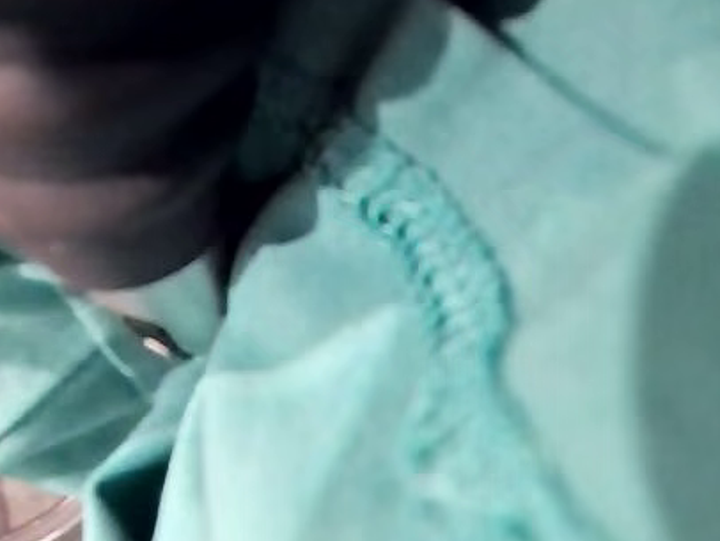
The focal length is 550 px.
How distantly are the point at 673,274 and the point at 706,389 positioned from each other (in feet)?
0.047

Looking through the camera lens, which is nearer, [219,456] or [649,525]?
[649,525]

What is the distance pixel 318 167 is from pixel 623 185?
0.046 meters

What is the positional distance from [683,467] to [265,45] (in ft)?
0.259

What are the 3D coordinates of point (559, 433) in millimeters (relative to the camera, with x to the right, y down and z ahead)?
(24, 20, 67)

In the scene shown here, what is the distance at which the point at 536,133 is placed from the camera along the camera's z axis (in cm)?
7.7

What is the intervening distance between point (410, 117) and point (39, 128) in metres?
0.066

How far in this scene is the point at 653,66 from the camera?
0.239ft

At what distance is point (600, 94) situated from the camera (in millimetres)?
76

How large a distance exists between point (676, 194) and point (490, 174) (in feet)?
0.081

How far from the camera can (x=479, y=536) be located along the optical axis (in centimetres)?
6.8

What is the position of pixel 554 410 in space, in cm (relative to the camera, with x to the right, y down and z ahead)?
(2.4, 1.7, 6.8)

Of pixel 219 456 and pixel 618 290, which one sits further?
pixel 219 456

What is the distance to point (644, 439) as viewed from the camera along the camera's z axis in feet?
0.204

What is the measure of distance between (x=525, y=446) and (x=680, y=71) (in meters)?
0.054

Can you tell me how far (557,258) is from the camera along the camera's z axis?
0.073 metres

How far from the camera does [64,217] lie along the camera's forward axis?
0.282ft

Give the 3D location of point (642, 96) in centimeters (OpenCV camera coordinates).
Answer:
(3.9, -2.4, 7.3)

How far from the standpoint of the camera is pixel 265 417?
87 millimetres

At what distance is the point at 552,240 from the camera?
0.074 m

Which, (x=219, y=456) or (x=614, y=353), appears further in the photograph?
(x=219, y=456)
